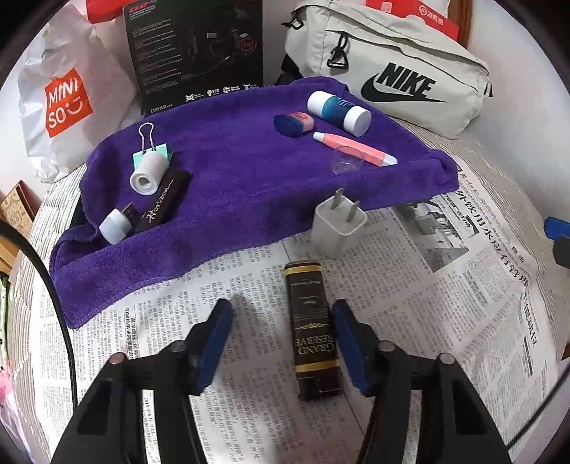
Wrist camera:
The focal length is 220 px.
Seen from the camera, the surface at (x=127, y=152) lies at a depth of 20.1 cm.
From where the picture was taken, the surface at (x=170, y=297) is about 12.7 cm away.
In this image, the depth of the surface at (x=105, y=232) is roughly 12.9 cm.
The surface at (x=114, y=337) is at a depth of 10.8 cm.
